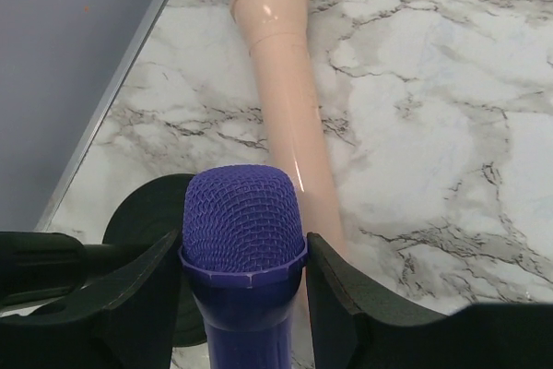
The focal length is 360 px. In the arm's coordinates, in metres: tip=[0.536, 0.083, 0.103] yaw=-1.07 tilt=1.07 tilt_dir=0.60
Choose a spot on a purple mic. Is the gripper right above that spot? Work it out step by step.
Purple mic: at (244, 246)
Going straight down, the gripper lands at: (244, 241)
Error right in the image ≈ 0.007 m
Error up in the image ≈ -0.004 m
Image right, in the arm's axes = (cos(yaw), sin(yaw)) = (cos(-1.07), sin(-1.07)) = (0.480, -0.877)
Image up, in the arm's axes = (-sin(yaw), cos(yaw)) = (0.877, 0.480)
Move = error right · image right + error up · image up = 0.007 · (0.480, -0.877) + (-0.004) · (0.877, 0.480) = (0.000, -0.008) m
Target = tip + move = (0.536, 0.083) + (0.000, -0.008) = (0.536, 0.075) m
Length of the move = √(0.000² + (-0.008)²) = 0.008 m
Lined up (within 0.02 m)? 0.008 < 0.02, so yes
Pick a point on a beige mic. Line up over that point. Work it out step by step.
Beige mic: at (269, 2)
Going straight down, the gripper lands at: (244, 241)
Error right in the image ≈ 0.006 m
Error up in the image ≈ 0.137 m
Image right, in the arm's axes = (cos(yaw), sin(yaw)) = (cos(-1.07), sin(-1.07)) = (0.480, -0.877)
Image up, in the arm's axes = (-sin(yaw), cos(yaw)) = (0.877, 0.480)
Move = error right · image right + error up · image up = 0.006 · (0.480, -0.877) + 0.137 · (0.877, 0.480) = (0.123, 0.060) m
Target = tip + move = (0.536, 0.083) + (0.123, 0.060) = (0.659, 0.143) m
Length of the move = √(0.123² + 0.060²) = 0.137 m
Lined up before the move (within 0.02 m)? 0.137 ≥ 0.02, so no
